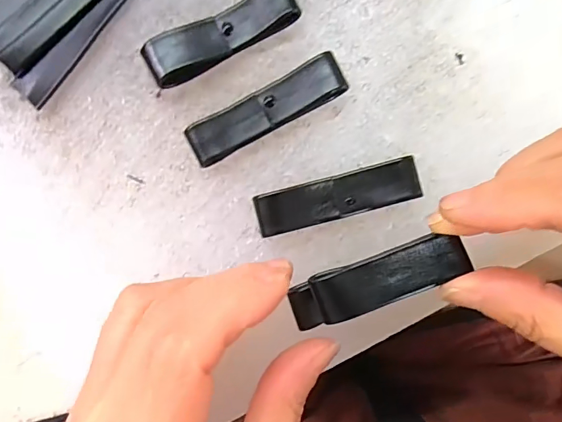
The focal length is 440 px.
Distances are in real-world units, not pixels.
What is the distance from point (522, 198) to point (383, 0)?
103 mm

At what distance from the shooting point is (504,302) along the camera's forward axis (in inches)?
5.49

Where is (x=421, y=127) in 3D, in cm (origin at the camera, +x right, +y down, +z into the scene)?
(5.5, -3.3, 17.5)

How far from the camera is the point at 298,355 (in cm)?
15.4

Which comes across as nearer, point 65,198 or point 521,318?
point 521,318

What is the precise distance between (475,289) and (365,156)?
0.064 meters

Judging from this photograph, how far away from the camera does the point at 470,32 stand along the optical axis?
174 mm

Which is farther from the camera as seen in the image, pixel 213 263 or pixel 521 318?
pixel 213 263

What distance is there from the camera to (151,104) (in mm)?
179

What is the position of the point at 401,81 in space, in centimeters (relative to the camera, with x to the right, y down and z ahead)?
(4.8, -5.2, 17.6)

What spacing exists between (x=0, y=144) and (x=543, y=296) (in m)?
0.206

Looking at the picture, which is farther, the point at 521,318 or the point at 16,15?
the point at 16,15

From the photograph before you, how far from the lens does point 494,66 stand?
174 millimetres

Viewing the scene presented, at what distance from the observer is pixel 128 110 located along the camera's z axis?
0.179 metres

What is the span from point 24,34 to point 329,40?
0.122 m

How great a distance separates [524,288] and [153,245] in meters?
0.133

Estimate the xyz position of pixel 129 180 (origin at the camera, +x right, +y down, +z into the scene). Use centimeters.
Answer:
(-6.1, -1.2, 17.8)

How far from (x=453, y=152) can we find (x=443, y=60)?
0.036m

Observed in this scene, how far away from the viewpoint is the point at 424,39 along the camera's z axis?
0.175 metres

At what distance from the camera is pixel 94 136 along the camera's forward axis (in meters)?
0.180

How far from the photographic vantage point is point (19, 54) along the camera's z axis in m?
0.175
